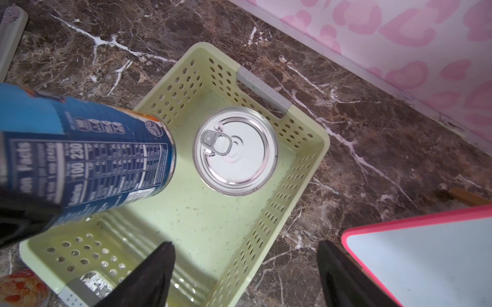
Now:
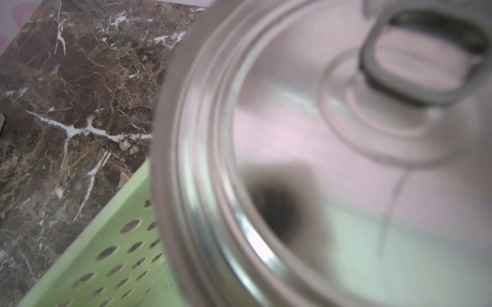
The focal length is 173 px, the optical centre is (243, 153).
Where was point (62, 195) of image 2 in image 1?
[96, 80]
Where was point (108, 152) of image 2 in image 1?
[130, 61]
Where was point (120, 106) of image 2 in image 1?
[138, 34]
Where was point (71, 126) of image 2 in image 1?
[98, 37]
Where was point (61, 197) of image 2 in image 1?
[95, 81]
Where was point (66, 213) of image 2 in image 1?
[100, 91]
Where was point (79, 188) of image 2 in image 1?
[109, 78]
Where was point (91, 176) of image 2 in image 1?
[118, 72]
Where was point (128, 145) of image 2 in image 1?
[145, 60]
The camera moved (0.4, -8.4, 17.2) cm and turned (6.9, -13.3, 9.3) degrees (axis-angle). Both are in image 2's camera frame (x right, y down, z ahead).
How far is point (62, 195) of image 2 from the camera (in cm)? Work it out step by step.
Same point in image 1: (96, 80)
Lens distortion: small
With the camera's turn undone = (96, 80) rotated by (-6.9, 13.3, -9.3) degrees = (152, 129)
Shift in x = 152 − 62 = 90 px
Pixels from centre = 152 − 243 = -91 px
Depth = (focal length × move right − pixels from centre × move ahead) ÷ shift = (173 × 0.4 − (-91) × 17.2) ÷ 90 = (69.2 − (-1565.2)) ÷ 90 = 1634.4 ÷ 90 = 18.2 cm
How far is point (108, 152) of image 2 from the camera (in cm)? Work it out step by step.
Same point in image 1: (130, 61)
Lens distortion: small, but non-square pixels can throw off triangulation
Estimated depth ≈ 18.6 cm
